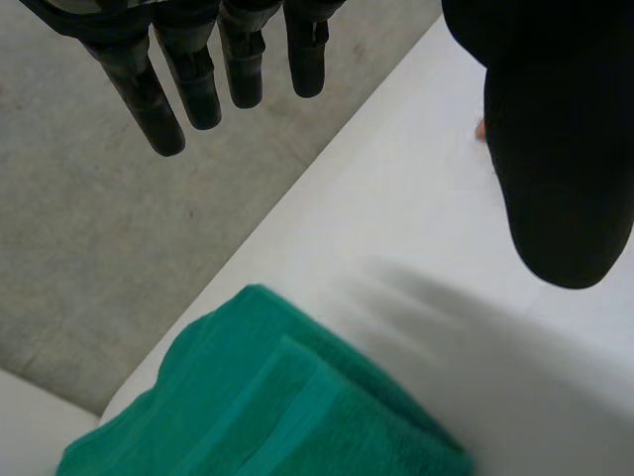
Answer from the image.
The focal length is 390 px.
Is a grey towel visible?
nope
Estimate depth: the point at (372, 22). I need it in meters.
approx. 0.711 m
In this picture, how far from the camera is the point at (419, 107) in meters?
approx. 0.495 m
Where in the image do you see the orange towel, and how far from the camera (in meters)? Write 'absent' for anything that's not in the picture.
absent
